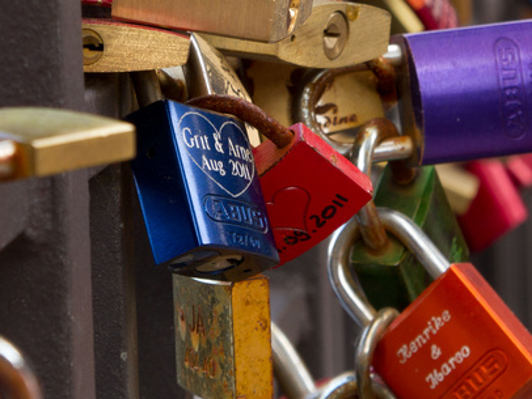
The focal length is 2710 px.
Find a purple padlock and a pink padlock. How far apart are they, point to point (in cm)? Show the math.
Purple padlock: pixel (473, 92), depth ≈ 74.7 cm
Pink padlock: pixel (492, 204), depth ≈ 95.2 cm
Offset in the image plane ≈ 5.4 cm
Depth offset = 95.2 − 74.7 = 20.5 cm
Distance = √(offset in the image plane² + depth offset²) = √(5.4² + 20.5²) = 21.2 cm
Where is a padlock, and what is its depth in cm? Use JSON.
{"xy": [447, 346], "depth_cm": 71.8}
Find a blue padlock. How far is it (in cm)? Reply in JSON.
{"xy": [199, 192], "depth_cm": 66.3}
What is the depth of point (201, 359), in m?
0.70
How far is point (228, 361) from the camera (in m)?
0.69
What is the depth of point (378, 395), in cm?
73.3
